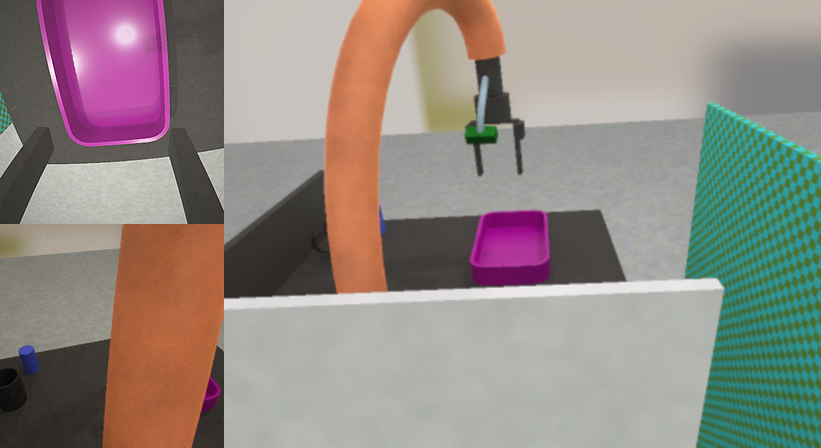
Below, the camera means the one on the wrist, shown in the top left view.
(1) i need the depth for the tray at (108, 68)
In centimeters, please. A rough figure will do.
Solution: The depth is 29 centimeters.
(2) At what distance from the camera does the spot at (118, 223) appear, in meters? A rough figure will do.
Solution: 1.95 meters from the camera.
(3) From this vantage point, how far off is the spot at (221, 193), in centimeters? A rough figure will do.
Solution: Roughly 158 centimeters from the viewpoint.
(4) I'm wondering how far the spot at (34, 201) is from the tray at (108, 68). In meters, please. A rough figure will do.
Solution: roughly 2.24 meters
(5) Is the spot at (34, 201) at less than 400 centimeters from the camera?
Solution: Yes.
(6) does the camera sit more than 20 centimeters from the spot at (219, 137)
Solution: Yes.
